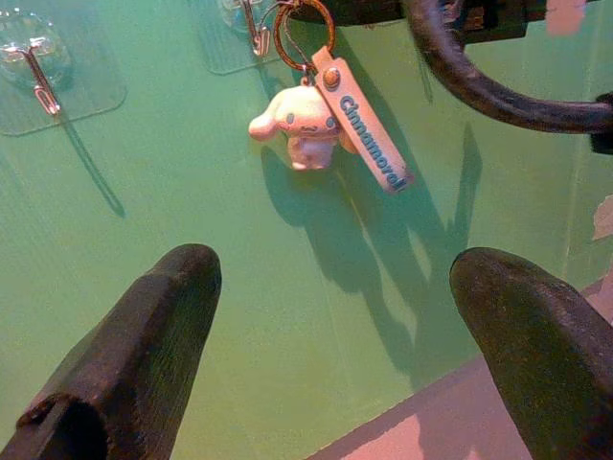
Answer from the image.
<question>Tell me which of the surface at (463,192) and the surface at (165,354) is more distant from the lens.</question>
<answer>The surface at (463,192)</answer>
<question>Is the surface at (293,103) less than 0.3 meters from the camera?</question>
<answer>Yes</answer>
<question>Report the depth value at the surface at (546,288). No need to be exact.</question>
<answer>0.07 meters</answer>
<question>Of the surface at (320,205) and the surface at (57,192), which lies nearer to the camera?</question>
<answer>The surface at (57,192)</answer>
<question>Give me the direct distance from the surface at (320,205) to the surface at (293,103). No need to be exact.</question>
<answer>0.07 meters</answer>
